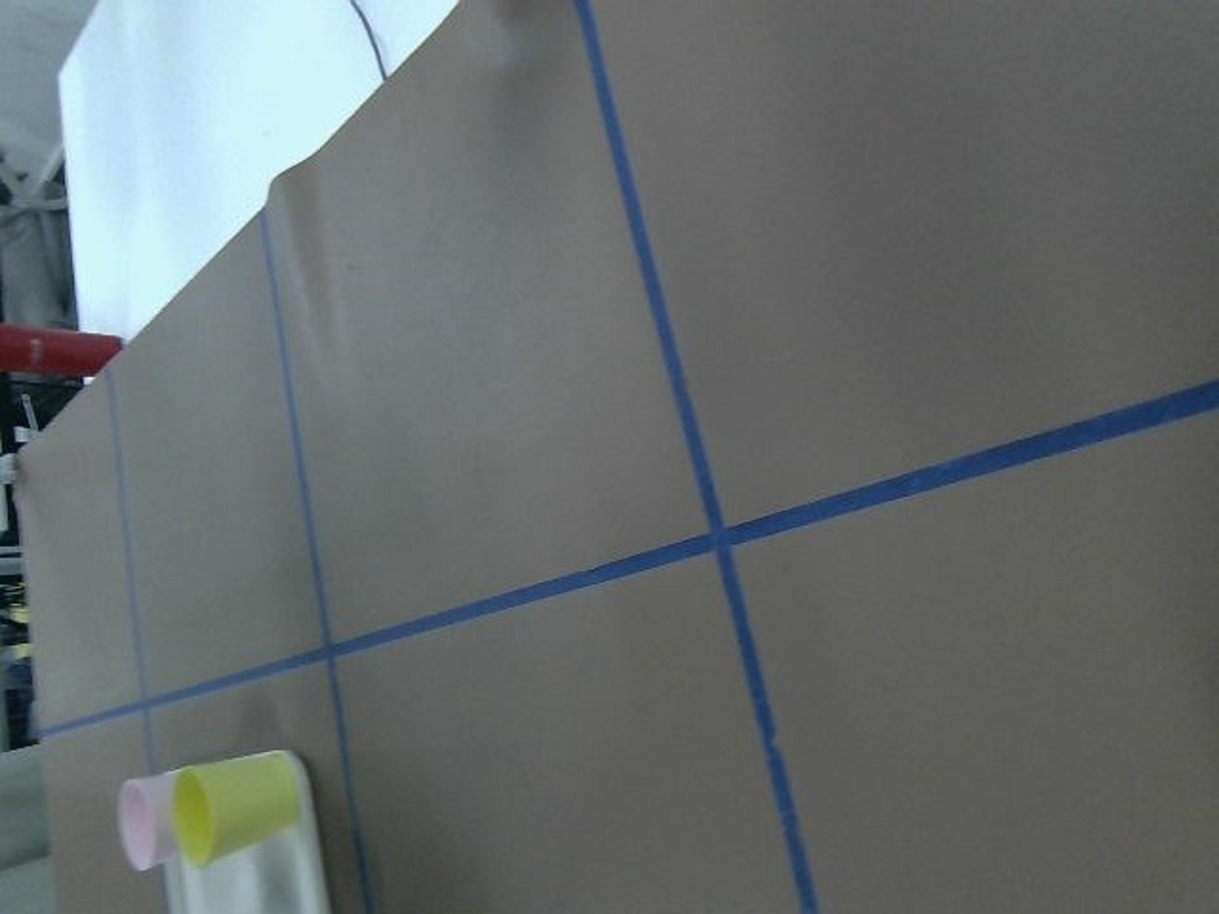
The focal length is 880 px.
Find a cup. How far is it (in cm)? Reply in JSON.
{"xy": [231, 804], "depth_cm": 67.2}
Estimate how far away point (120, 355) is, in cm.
101.7
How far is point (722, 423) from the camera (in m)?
0.454
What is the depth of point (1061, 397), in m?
0.346
